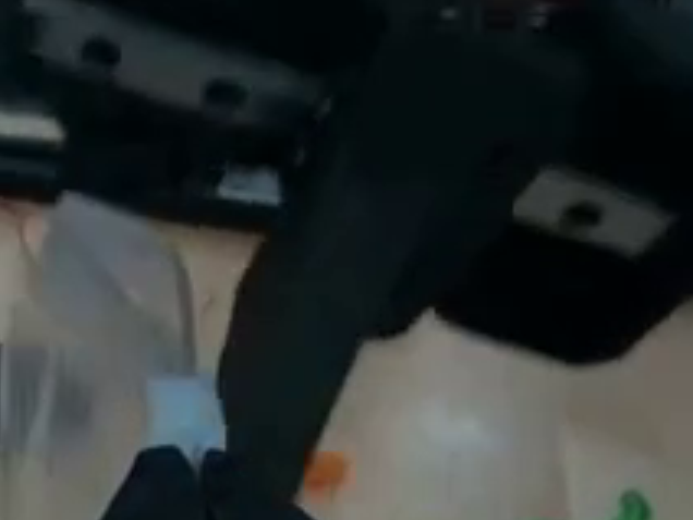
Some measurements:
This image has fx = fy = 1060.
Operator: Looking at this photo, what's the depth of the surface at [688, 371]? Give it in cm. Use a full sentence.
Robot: From the viewpoint of this photo, the surface at [688, 371] is 56.2 cm away.
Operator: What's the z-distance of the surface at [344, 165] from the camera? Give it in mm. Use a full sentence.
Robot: The distance between the lens and the surface at [344, 165] is 147 mm.
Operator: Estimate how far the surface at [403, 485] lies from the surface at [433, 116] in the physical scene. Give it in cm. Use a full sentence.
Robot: Measured point to point, the surface at [433, 116] and the surface at [403, 485] are 30.1 cm apart.
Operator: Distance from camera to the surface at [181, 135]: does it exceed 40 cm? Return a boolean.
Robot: False
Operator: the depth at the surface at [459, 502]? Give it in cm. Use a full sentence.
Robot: The estimated depth of the surface at [459, 502] from the camera is 42.8 cm.
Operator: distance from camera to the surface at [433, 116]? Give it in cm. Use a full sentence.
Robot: In camera coordinates, the surface at [433, 116] has a depth of 15.1 cm.
